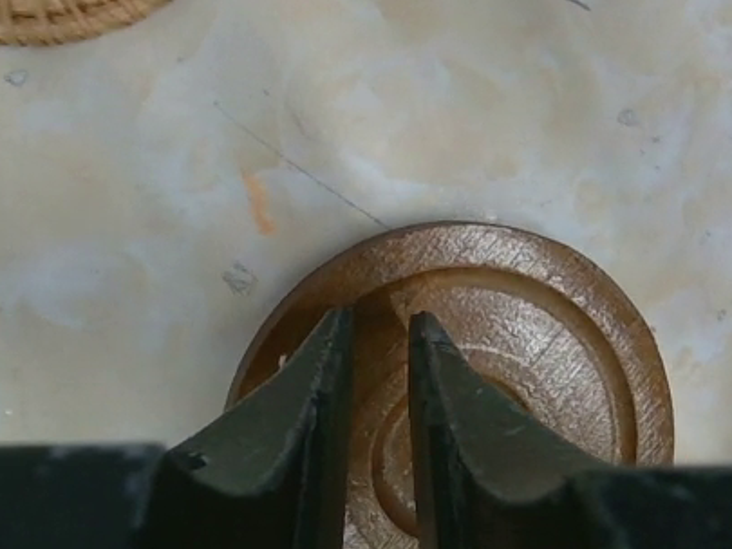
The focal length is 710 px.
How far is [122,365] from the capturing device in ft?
0.501

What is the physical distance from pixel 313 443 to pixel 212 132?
89 millimetres

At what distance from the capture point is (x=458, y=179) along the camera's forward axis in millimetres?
166

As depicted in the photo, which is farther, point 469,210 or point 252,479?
point 469,210

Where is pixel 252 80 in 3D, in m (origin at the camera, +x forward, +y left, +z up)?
(0.153, 0.025, 0.043)

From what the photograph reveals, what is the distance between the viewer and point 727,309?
7.35 inches

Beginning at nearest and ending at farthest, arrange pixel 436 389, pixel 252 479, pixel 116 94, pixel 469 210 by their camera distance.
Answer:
pixel 252 479
pixel 436 389
pixel 116 94
pixel 469 210

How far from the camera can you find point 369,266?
15.5cm

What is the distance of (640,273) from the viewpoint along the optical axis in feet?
0.590

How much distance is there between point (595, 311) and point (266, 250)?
3.02 inches

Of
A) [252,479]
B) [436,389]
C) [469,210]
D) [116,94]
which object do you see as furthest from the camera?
[469,210]

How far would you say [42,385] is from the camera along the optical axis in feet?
0.491

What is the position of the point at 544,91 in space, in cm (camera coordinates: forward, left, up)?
(16.9, -4.3, 4.5)

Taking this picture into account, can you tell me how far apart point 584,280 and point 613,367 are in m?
0.022

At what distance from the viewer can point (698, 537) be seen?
0.032 metres

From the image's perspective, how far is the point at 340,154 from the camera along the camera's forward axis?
159mm

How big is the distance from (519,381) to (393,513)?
42 mm

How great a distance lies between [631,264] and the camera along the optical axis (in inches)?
7.04

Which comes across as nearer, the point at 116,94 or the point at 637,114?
the point at 116,94

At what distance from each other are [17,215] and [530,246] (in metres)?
0.110

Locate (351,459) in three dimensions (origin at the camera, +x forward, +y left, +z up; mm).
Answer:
(159, 3, -41)
